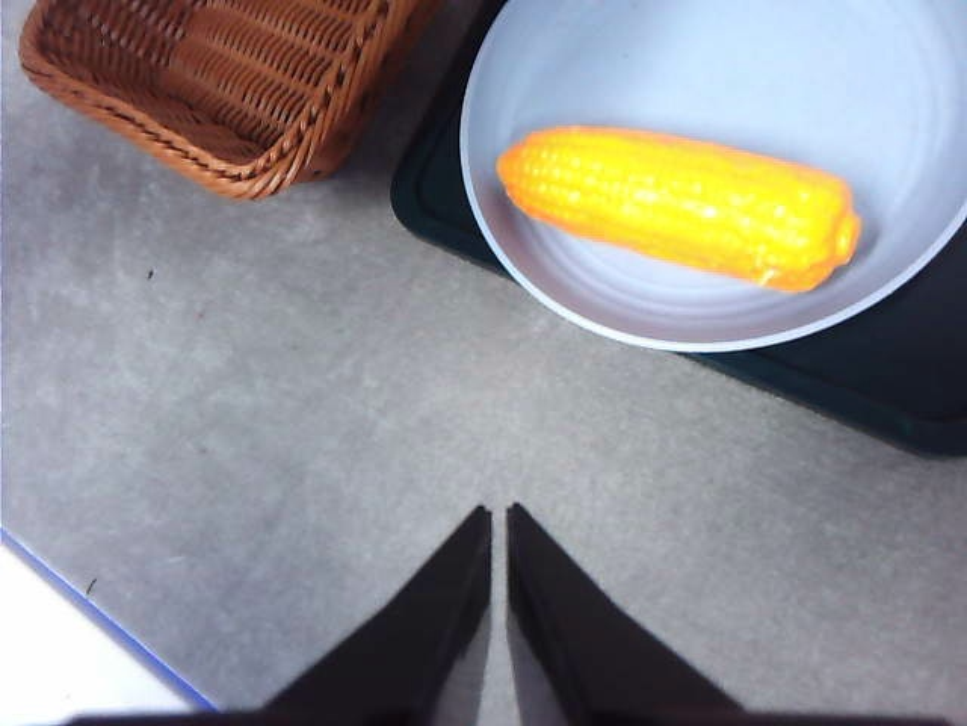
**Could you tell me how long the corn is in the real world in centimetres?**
13.6 cm

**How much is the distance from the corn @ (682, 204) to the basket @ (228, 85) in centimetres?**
25.2 cm

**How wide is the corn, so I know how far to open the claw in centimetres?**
4.4 cm

